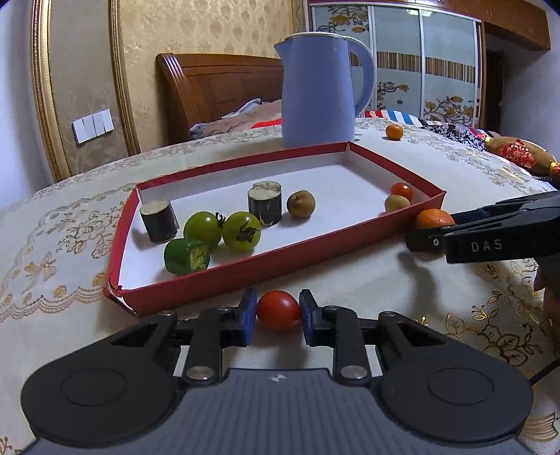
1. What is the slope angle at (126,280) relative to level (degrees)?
~64 deg
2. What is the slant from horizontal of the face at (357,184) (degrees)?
~2 deg
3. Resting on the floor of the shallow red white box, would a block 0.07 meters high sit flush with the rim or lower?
no
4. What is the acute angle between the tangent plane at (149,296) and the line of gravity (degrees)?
~9 deg
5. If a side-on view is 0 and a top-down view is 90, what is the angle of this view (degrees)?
~33 deg
